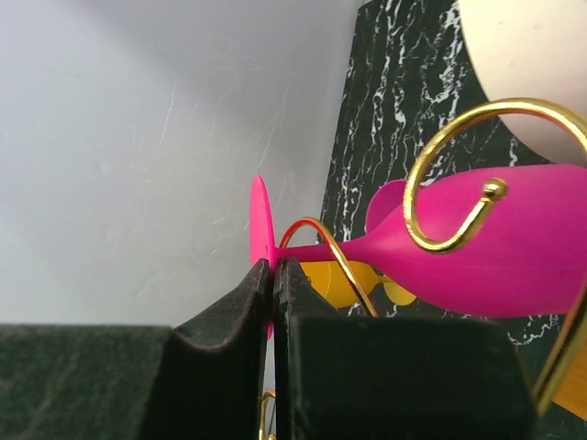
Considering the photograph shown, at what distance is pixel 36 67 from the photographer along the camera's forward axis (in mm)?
518

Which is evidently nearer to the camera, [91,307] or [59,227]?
[59,227]

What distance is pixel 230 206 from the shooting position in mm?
698

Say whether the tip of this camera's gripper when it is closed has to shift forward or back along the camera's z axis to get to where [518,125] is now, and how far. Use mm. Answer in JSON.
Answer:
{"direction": "forward", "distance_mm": 75}

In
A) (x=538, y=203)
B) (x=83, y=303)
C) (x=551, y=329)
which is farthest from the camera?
(x=83, y=303)

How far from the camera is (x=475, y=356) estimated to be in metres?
0.03

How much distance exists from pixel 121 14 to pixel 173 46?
0.09 meters

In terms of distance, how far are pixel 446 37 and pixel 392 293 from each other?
1.277 ft

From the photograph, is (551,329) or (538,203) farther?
(551,329)

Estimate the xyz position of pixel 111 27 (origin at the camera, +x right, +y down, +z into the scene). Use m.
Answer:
(-0.282, -0.303, 0.550)

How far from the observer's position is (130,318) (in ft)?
2.14

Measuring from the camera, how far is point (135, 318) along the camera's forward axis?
656 mm

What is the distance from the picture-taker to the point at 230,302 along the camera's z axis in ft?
0.30

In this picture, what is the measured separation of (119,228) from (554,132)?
607 millimetres

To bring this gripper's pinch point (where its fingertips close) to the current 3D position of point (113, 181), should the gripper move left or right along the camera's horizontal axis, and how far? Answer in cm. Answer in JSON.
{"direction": "left", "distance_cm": 29.2}

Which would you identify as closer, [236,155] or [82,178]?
[82,178]

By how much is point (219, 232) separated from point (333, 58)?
0.42 m

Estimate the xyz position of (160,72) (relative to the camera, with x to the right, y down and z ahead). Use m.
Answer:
(-0.221, -0.250, 0.595)

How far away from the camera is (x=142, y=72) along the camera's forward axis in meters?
0.58

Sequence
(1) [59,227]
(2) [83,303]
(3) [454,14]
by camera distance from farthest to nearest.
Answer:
(2) [83,303]
(1) [59,227]
(3) [454,14]

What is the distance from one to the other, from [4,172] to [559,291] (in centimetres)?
66.3

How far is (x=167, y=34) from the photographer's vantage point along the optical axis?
1.930 feet

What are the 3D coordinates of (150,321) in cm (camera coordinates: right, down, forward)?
(-26.7, 18.3, 67.0)

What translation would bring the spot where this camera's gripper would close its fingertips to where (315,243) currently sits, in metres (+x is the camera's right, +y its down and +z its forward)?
(0.056, 0.028, 0.656)

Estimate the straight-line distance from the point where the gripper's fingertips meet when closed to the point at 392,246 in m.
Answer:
0.05

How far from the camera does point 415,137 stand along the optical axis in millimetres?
552

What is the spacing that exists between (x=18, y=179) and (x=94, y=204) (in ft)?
0.35
